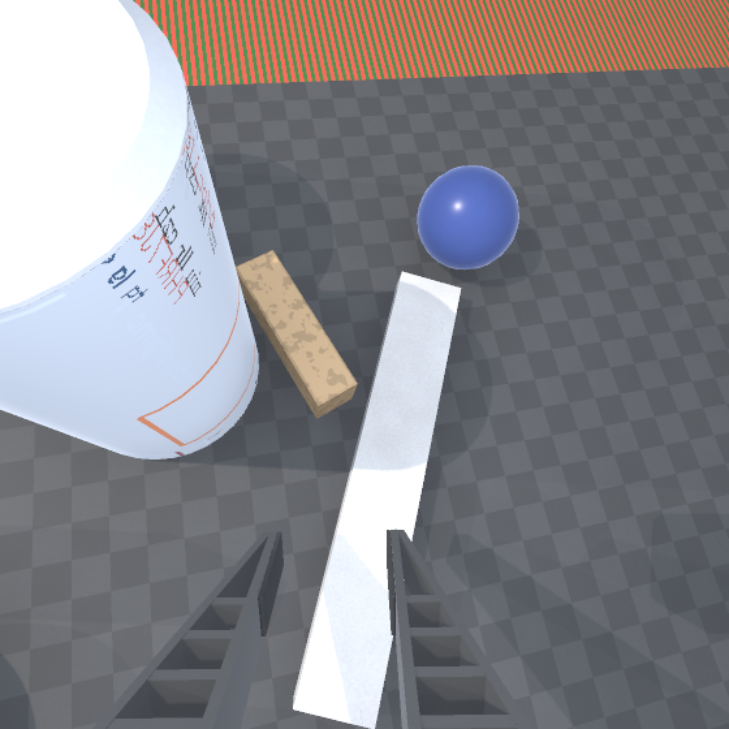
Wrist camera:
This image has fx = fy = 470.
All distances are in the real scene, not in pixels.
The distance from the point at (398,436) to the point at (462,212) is 8.4 cm.
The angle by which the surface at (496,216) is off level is 35°.
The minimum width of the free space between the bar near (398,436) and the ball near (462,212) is 0.7 cm.
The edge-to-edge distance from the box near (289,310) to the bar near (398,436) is 0.6 cm.
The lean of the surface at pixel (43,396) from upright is 0°.
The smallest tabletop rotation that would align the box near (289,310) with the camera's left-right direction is 58°.
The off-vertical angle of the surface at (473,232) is 39°.
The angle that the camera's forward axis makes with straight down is 20°.
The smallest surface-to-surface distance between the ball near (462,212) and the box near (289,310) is 5.5 cm.
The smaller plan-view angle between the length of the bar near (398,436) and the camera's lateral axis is 76°.
